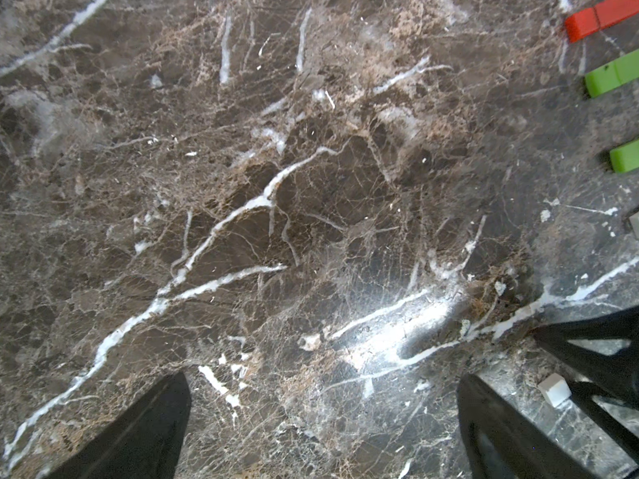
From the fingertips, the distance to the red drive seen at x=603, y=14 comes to 30.8 cm.
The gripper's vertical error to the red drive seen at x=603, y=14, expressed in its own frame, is 13.1 cm up.
